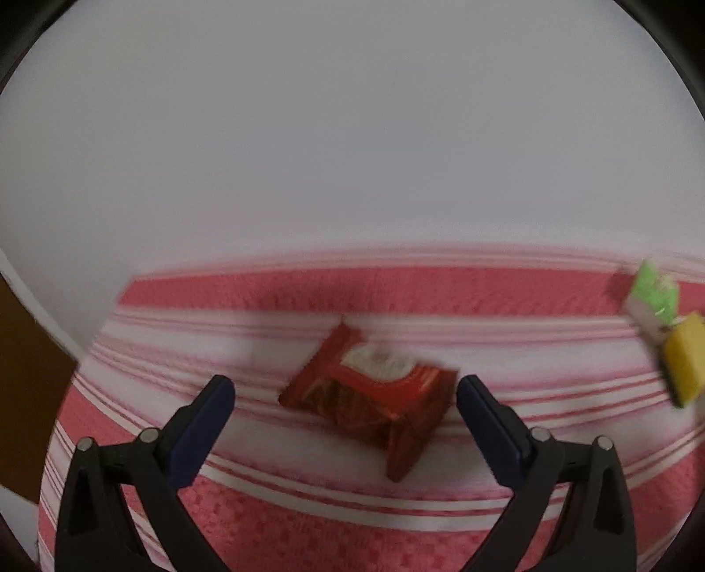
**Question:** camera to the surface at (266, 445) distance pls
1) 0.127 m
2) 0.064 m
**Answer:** 1

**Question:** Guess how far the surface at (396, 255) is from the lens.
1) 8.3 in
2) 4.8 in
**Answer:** 1

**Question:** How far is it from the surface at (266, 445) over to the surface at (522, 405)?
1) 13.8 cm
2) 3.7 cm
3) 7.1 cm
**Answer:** 1

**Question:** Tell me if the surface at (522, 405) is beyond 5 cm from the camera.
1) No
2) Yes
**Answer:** 2

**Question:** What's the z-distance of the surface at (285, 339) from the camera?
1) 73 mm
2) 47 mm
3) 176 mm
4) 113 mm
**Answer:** 3

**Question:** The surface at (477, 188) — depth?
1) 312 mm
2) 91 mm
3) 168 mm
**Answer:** 3

